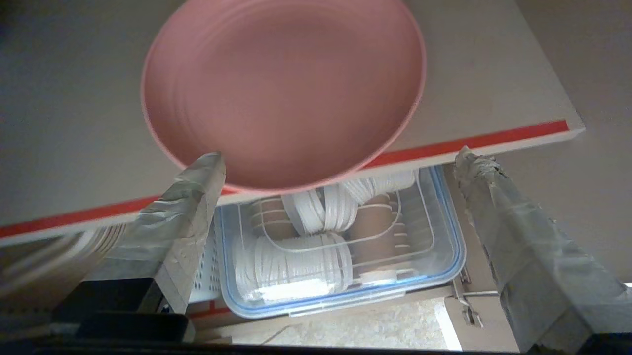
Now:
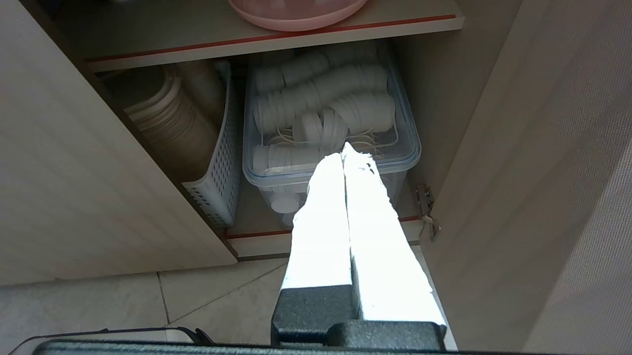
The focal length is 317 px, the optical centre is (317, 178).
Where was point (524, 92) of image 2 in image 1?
out of view
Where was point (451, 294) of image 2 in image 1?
out of view
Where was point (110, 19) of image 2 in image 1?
out of view
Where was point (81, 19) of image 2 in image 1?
out of view
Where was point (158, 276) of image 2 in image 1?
out of view
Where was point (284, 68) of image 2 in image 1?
hidden
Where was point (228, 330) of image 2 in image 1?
out of view
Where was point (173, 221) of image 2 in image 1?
out of view
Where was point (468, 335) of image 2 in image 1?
out of view
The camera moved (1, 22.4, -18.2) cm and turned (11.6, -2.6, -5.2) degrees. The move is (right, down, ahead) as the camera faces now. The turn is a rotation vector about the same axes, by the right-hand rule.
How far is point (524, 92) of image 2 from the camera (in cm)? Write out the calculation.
Match in image 1: out of view, so can't triangulate
Depth by eye ≈ 29.2 cm
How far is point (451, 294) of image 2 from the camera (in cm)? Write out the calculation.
Match in image 1: out of view, so can't triangulate
Depth by eye ≈ 56.4 cm
